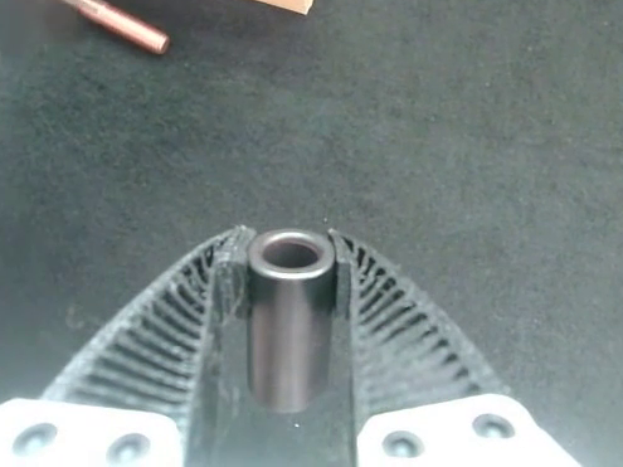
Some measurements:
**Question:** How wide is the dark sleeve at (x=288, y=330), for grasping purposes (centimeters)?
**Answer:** 1.9 cm

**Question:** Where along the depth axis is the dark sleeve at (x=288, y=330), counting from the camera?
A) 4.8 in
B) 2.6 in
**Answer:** A

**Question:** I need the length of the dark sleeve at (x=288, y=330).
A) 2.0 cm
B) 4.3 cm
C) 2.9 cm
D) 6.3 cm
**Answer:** B

